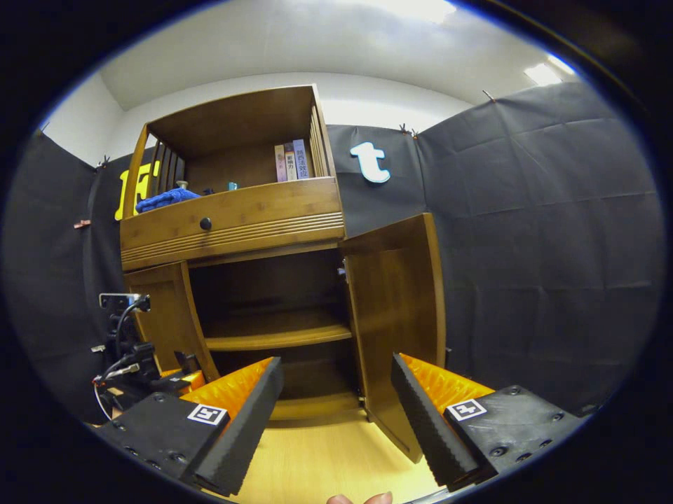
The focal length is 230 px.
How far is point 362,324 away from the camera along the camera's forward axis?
41.7 centimetres

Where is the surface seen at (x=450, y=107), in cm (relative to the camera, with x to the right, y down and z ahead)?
(98.4, -142.0, 136.5)

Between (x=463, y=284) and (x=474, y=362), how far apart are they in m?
0.496

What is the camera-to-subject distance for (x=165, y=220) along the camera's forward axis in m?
0.396

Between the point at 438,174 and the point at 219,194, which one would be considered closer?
the point at 219,194

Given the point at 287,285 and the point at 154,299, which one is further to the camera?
the point at 287,285

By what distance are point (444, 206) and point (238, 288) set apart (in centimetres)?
107.8

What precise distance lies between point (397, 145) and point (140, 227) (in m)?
1.303

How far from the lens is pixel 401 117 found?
120.6cm

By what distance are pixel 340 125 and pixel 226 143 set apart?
2.169 feet

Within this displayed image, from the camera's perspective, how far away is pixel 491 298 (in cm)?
84.8

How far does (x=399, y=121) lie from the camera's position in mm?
1197

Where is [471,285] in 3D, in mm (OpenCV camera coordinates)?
(663, 181, 948)

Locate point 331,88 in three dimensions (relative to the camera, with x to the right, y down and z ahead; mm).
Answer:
(-28, -1254, 1134)

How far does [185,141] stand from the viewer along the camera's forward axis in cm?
59.8

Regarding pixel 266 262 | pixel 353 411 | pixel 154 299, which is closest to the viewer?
pixel 154 299

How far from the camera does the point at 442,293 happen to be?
0.191 m

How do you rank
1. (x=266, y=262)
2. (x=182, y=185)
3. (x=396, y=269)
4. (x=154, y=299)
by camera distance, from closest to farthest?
1. (x=396, y=269)
2. (x=154, y=299)
3. (x=182, y=185)
4. (x=266, y=262)

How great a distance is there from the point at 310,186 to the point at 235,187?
435 millimetres

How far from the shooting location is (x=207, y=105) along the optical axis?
45.5cm

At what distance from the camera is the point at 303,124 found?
2.330 ft

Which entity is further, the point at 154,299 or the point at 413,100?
the point at 413,100

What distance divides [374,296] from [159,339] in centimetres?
50.3
